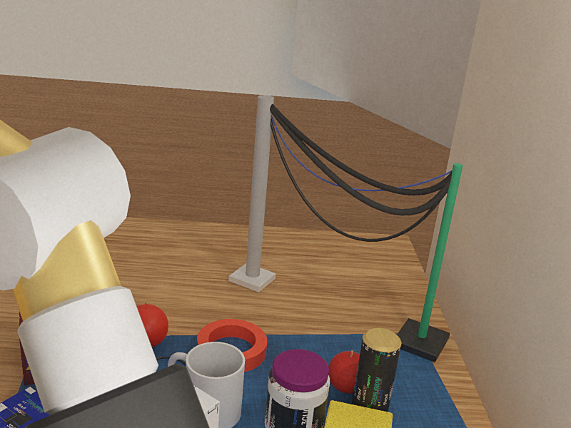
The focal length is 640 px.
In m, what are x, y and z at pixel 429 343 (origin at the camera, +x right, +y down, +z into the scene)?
(0.242, 0.218, 1.083)

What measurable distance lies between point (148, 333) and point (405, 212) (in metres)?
0.45

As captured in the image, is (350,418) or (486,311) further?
(486,311)

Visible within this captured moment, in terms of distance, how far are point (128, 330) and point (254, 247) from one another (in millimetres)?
824

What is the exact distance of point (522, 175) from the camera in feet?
3.41

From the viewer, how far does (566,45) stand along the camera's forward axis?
922mm

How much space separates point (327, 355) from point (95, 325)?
72.9 cm

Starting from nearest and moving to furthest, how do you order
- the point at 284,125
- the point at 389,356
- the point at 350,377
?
1. the point at 389,356
2. the point at 350,377
3. the point at 284,125

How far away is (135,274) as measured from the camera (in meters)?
1.24

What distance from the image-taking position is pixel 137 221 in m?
1.44

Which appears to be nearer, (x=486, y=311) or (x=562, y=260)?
(x=562, y=260)

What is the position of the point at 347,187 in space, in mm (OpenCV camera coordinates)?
(104, -45, 1073)

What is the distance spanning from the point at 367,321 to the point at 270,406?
0.35 m

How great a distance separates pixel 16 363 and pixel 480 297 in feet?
2.62

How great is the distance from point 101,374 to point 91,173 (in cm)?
12.4

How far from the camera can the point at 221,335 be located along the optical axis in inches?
42.10

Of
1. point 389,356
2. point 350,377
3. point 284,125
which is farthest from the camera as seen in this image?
point 284,125

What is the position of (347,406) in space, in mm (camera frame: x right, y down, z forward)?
(86, 267, 893)

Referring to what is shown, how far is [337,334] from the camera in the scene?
110.9 centimetres

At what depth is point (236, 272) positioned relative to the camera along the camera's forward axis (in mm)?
1243

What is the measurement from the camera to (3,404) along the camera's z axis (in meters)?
0.85

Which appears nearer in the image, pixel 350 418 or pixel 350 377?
pixel 350 418

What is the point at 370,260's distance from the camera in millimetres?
1370
